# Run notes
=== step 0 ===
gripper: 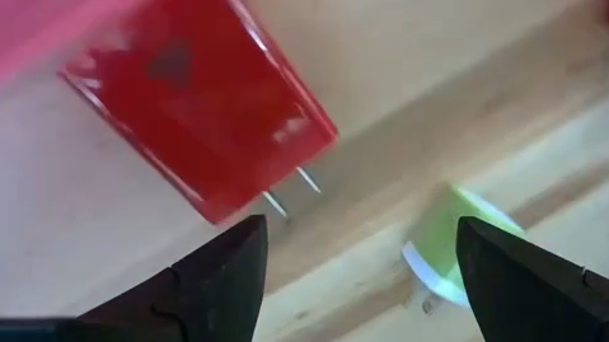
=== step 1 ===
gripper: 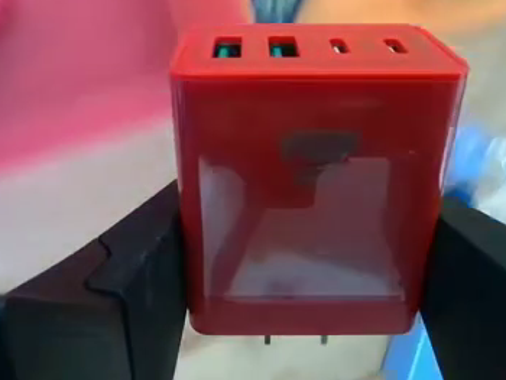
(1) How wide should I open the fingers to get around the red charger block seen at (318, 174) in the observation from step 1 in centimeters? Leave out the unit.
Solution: 4.4
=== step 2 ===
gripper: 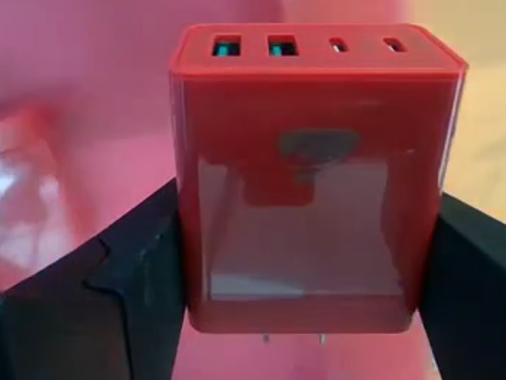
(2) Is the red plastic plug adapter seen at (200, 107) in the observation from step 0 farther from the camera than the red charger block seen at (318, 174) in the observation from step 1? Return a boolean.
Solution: True
